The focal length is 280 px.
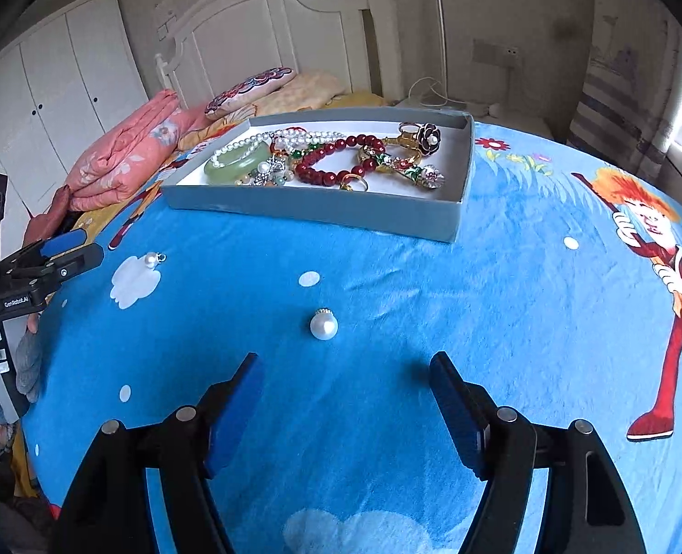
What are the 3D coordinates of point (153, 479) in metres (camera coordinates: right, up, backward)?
(-0.104, -0.109, -0.098)

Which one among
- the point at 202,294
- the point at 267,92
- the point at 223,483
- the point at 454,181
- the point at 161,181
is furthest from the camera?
the point at 267,92

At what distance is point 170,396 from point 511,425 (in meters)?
0.17

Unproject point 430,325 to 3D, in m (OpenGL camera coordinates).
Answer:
(0.045, -0.024, -0.136)

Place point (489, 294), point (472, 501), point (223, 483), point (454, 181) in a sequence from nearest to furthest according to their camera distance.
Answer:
point (472, 501), point (223, 483), point (489, 294), point (454, 181)

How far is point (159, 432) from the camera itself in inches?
2.37

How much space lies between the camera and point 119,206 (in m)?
0.78

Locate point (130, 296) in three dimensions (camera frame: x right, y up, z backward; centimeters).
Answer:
(-18.0, -1.4, -19.3)

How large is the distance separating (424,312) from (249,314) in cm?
9.8

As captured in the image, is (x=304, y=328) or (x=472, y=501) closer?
(x=472, y=501)

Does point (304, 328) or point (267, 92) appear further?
point (267, 92)

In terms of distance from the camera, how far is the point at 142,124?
799 millimetres

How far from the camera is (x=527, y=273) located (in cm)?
14.3

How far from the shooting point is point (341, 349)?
0.14m

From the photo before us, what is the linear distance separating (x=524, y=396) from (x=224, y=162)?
346 mm

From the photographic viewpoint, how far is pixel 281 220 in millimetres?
211

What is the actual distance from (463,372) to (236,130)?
373 mm

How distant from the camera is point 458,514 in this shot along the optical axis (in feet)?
0.25

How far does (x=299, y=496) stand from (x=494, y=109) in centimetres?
93.4

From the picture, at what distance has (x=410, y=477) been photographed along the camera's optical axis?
92 millimetres

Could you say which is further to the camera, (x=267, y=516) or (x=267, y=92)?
(x=267, y=92)

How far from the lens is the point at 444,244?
0.17 metres

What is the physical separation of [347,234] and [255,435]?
0.441 ft
